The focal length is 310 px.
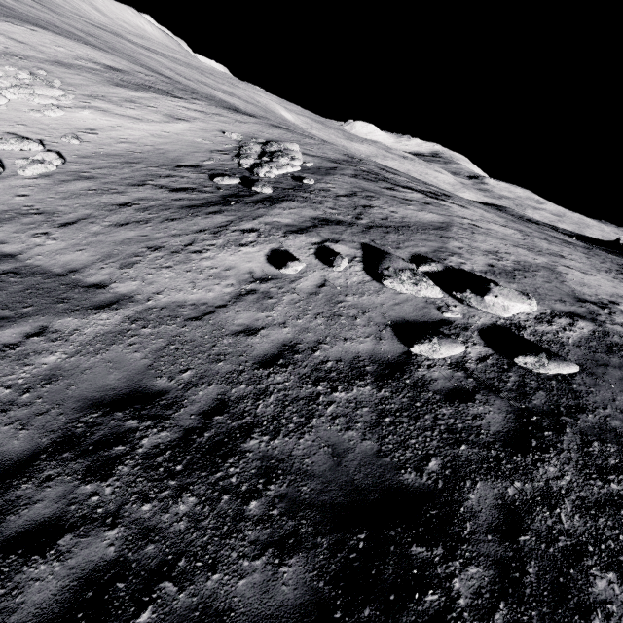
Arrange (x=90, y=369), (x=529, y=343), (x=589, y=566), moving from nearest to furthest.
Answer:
(x=589, y=566) < (x=90, y=369) < (x=529, y=343)

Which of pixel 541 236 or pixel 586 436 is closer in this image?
pixel 586 436

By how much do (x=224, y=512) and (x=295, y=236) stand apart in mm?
7529

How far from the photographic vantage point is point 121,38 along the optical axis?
79.3 metres

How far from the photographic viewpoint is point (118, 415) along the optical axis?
16.1 feet

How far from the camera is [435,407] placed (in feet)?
17.1

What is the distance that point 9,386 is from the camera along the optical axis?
5.26 metres

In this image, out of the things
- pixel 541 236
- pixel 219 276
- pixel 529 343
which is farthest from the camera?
pixel 541 236

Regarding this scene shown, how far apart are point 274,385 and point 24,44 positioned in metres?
34.6

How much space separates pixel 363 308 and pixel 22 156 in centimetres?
1617

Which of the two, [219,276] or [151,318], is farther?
[219,276]

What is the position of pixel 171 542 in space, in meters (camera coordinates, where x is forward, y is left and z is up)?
(3.55, 1.59, -2.64)

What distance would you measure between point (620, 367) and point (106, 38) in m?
98.8

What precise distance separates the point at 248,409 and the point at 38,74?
2794cm

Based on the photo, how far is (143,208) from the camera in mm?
11055

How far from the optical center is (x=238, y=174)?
14.2 metres

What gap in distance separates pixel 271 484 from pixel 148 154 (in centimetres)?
1659

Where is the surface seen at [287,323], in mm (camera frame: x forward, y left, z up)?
(6883, 527, -269)

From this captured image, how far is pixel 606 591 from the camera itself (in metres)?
3.32

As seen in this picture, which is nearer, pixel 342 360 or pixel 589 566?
pixel 589 566

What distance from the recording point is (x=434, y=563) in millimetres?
3465

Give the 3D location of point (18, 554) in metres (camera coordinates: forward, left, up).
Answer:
(3.43, 3.22, -2.68)

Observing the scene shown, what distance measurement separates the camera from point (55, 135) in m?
15.2
